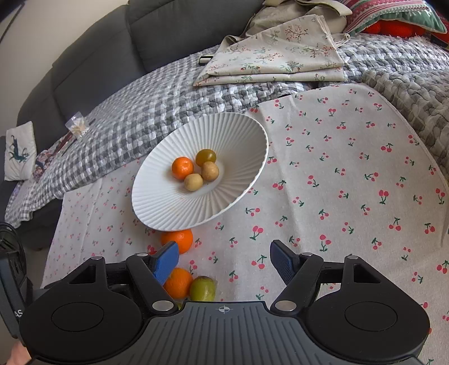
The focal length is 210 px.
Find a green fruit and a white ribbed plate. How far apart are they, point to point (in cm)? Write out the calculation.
Green fruit: at (202, 287), depth: about 20.0 cm
White ribbed plate: at (168, 207), depth: about 28.2 cm
Offset in the image plane: about 9.5 cm
Depth offset = 28.2 - 20.0 = 8.2 cm
Total distance = sqrt(offset in the image plane^2 + depth offset^2) = sqrt(9.5^2 + 8.2^2) = 12.5 cm
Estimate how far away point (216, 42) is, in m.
0.64
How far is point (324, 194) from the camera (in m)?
0.23
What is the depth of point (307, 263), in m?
0.08
